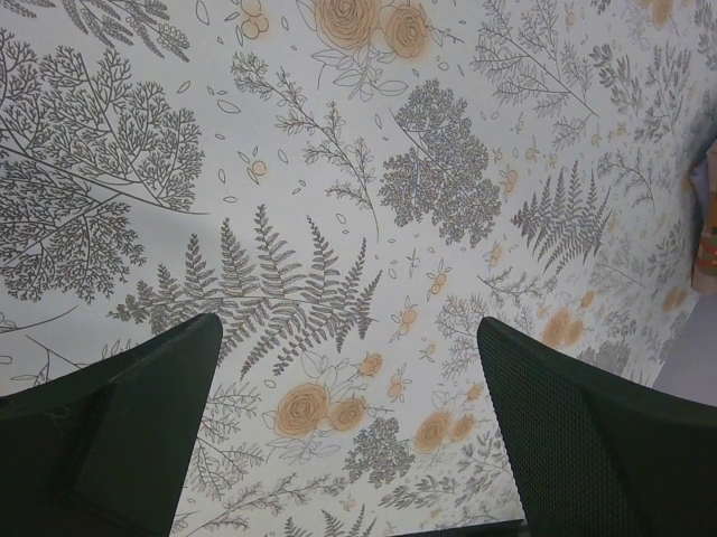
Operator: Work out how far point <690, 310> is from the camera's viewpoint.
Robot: Estimated at 668 millimetres.
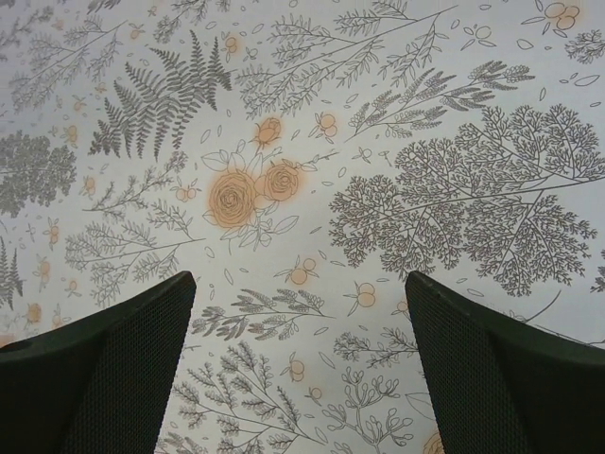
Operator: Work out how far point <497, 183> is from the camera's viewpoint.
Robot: Estimated at 210 millimetres.
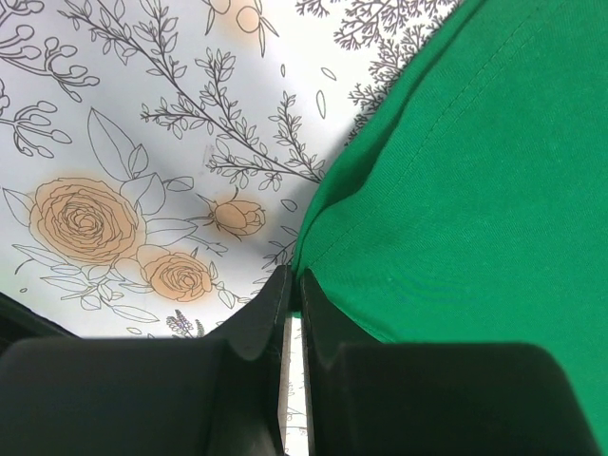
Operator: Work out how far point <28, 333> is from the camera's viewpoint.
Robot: Estimated at 165 millimetres.
